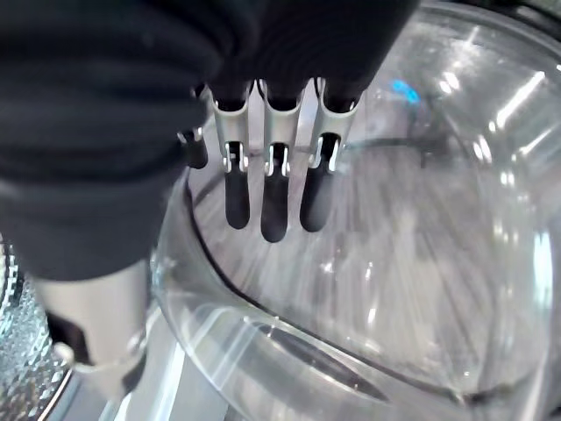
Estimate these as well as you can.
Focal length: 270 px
pixel (x=383, y=43) camera range (mm) = 70
depth of pixel (x=40, y=287) (mm) = 68
pixel (x=339, y=32) depth value (mm) = 65
real distance pixel (x=61, y=326) to pixel (x=245, y=44) (mm) = 87
pixel (x=318, y=22) camera range (mm) = 62
true distance pixel (x=383, y=43) to pixel (x=339, y=32) (mm) = 13
